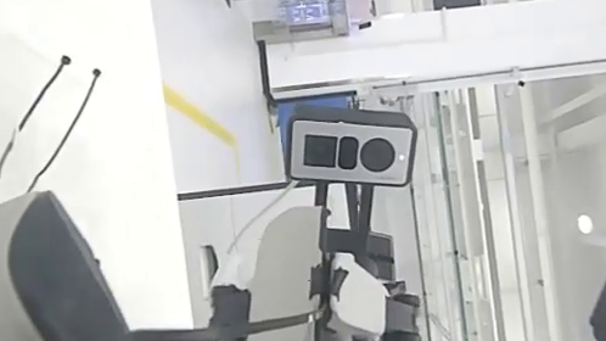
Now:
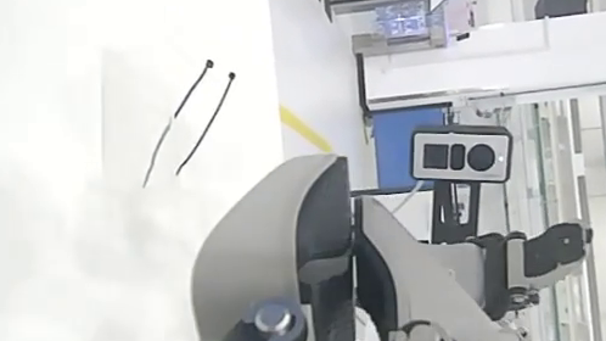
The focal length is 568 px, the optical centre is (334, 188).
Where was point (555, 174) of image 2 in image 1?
[456, 160]
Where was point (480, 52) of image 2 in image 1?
[382, 42]
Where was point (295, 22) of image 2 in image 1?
[188, 7]
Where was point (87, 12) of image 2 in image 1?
out of view
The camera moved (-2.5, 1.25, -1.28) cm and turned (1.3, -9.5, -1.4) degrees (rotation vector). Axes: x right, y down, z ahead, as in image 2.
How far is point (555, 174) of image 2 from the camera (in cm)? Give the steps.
In image 1: (456, 160)
Lens distortion: small
Without the rotation = (456, 160) rotated by (-1.3, 9.5, 1.4) degrees = (560, 176)
Disparity in x = 560 - 555 = 5 px, too small to triangulate
Depth ≈ 488.9 cm
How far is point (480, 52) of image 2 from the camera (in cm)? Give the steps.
In image 1: (382, 42)
Lens distortion: small
Without the rotation = (382, 42) rotated by (-1.3, 9.5, 1.4) degrees = (482, 54)
Disparity in x = 482 - 480 = 2 px, too small to triangulate
Depth ≈ 323.3 cm
